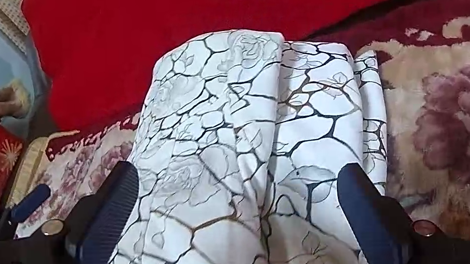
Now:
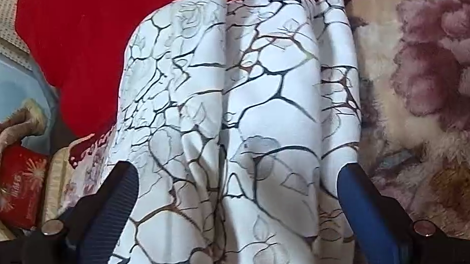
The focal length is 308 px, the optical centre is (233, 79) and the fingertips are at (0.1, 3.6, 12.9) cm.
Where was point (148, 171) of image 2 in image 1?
[203, 182]
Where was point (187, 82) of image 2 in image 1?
[246, 109]
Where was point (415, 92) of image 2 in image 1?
[431, 150]
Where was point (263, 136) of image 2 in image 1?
[319, 167]
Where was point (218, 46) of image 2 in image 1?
[275, 82]
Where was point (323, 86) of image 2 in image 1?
[363, 134]
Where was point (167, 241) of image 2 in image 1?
[230, 247]
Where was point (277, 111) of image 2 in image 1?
[331, 148]
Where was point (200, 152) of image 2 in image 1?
[254, 172]
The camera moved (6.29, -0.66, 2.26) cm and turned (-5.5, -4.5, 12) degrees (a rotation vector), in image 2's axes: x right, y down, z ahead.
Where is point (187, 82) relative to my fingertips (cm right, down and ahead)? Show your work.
Same point in image 1: (246, 109)
Lens distortion: small
Corrected for the turn = (246, 109) rotated by (5.5, 4.5, -12) degrees = (273, 74)
Parallax in x = 273 - 187 = 86 px
Pixels from centre = 273 - 233 = 40 px
Depth = (focal length * move right - pixels from centre * move ahead) / parallax = (308 * 6.29 - 40 * 2.26) / 86 = (1937.32 - 90.4) / 86 = 1846.92 / 86 = 21.5 cm
Right of the camera = (x - centre x) * depth / focal length = (187 - 233) * 21.5 / 308 = -3.2 cm
Down from the camera = (y - centre y) * depth / focal length = (82 - 79) * 21.5 / 308 = 0.2 cm
From the fingertips = (right, down, depth) - fingertips = (-3.2, 0.2, 21.5) - (0.1, 3.6, 12.9) = (-3.3, -3.4, 8.6) cm
Is that point where the fingertips would close? no
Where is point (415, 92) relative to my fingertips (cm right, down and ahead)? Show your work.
Same point in image 1: (431, 150)
Lens distortion: too large to triangulate
Depth: about 16.4 cm
Right of the camera: about 11.1 cm
Down from the camera: about 0.8 cm
From the fingertips = (right, down, depth) - fingertips = (11.1, 0.8, 16.4) - (0.1, 3.6, 12.9) = (11.0, -2.8, 3.5) cm
Is that point where the fingertips would close? no
